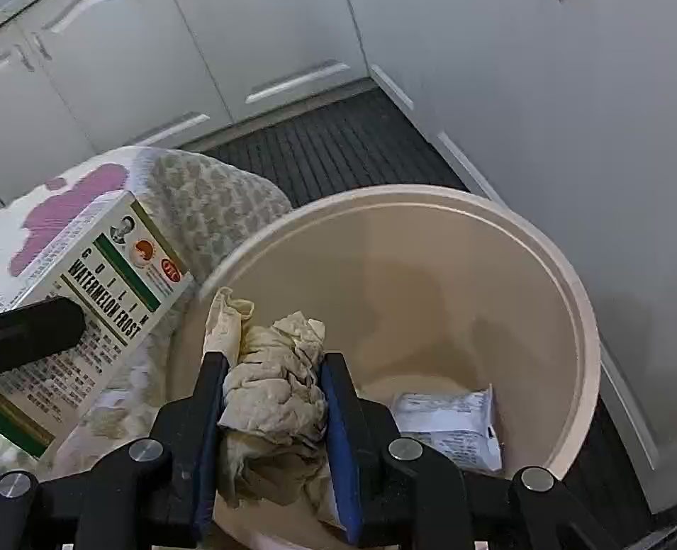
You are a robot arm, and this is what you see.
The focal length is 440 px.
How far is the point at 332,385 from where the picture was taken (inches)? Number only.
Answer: 4.1
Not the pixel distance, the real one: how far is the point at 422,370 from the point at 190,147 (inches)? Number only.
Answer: 45.8
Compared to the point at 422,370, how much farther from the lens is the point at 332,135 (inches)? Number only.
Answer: 30.0
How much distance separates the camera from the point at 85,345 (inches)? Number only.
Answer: 5.5
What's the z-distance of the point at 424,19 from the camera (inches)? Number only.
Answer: 27.3
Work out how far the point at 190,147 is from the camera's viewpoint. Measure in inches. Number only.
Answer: 52.4
